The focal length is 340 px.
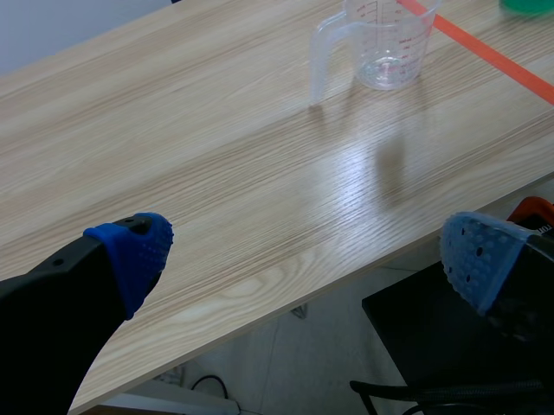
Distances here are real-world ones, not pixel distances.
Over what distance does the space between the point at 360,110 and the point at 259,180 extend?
0.14 metres

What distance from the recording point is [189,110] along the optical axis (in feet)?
1.42

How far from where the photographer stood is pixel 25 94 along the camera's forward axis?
1.753 ft

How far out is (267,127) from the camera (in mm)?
387

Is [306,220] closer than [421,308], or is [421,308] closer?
[306,220]

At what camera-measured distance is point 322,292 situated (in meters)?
0.28

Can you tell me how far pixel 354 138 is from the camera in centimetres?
35.3

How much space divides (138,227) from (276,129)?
30.9 cm

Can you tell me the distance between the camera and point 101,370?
0.27 m

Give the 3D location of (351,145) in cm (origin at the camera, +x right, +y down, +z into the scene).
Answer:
(7.4, -7.0, 34.9)

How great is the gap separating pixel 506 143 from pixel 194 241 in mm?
307

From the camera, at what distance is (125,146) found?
0.42 m

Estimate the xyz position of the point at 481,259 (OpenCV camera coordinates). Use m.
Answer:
(0.054, 0.012, 0.090)

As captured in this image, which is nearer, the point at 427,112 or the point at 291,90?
the point at 427,112

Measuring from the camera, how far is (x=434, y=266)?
49.9cm

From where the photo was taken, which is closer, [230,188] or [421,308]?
[230,188]

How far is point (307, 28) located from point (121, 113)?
0.28 meters
